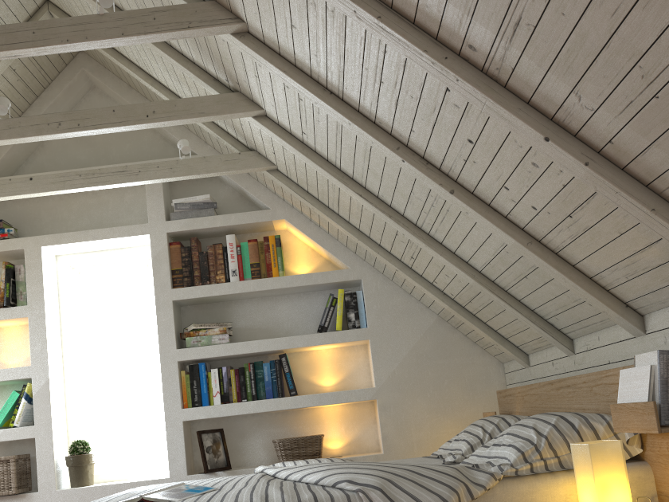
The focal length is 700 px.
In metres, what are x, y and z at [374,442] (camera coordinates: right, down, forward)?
(0.22, 1.06, 3.80)

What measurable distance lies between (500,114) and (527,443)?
94cm

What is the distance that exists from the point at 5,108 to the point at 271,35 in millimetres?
1314

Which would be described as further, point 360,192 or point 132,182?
point 132,182

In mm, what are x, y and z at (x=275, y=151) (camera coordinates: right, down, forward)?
(-268, -441, 3213)

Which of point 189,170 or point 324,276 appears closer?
point 189,170

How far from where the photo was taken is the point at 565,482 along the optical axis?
72.0 inches

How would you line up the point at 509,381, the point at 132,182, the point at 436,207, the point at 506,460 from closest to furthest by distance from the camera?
the point at 506,460 < the point at 436,207 < the point at 132,182 < the point at 509,381

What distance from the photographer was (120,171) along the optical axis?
133 inches

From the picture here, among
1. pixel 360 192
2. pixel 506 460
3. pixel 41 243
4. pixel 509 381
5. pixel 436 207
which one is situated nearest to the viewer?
pixel 506 460

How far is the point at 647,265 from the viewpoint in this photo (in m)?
1.81

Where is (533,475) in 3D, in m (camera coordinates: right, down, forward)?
(0.54, 0.61, 1.86)

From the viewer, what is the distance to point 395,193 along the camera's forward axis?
261 cm

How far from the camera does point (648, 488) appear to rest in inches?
71.8

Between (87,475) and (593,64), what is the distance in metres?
3.26

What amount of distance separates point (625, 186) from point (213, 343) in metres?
2.63

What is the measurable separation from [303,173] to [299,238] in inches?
36.3

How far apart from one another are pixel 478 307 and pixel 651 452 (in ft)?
4.38

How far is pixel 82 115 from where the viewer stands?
281 centimetres

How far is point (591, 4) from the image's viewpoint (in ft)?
4.00

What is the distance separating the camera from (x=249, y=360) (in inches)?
154

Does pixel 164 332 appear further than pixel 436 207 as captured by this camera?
Yes

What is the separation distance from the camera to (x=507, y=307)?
8.89 feet
